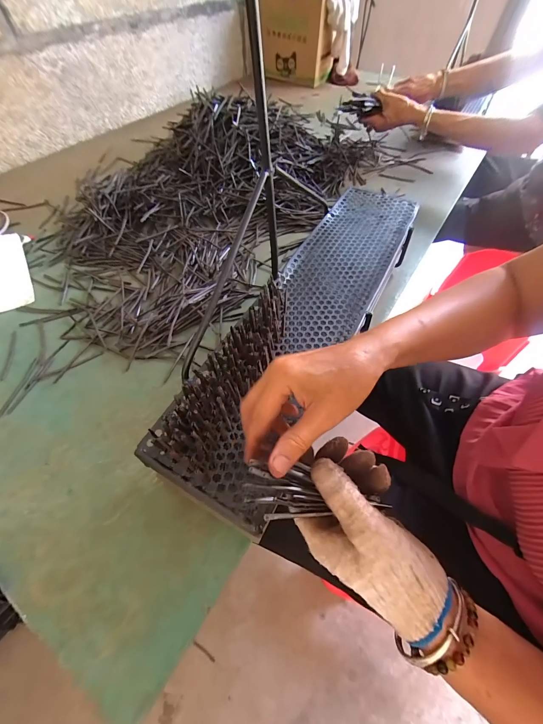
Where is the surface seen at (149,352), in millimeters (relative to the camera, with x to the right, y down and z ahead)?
(-192, -15, 456)

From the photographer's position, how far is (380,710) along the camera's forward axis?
0.65 metres

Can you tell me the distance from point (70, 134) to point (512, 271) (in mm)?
1234

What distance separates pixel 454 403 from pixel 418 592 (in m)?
0.31

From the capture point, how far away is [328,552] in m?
0.21

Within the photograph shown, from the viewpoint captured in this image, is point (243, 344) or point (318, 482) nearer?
point (318, 482)

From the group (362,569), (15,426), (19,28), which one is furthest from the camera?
(19,28)

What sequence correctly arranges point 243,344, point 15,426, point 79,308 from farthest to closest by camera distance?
point 79,308
point 15,426
point 243,344

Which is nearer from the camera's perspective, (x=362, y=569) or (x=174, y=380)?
(x=362, y=569)

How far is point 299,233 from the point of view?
639mm

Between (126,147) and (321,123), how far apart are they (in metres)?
0.68

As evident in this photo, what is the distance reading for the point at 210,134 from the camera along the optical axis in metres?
0.73

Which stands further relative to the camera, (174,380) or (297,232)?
(297,232)

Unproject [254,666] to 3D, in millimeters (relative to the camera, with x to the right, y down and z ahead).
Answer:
(-41, 731, 693)

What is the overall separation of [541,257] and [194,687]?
101.5 cm

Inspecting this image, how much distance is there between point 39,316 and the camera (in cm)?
51.1

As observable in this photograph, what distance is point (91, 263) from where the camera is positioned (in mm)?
588

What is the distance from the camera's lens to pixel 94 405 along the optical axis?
0.41 m

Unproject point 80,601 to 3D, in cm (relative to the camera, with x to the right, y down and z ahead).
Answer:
(-19.1, 23.9, 28.8)

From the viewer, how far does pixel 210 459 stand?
280 mm

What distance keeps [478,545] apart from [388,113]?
0.90m

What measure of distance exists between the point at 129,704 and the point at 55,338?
0.47 meters

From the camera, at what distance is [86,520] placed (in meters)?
0.33
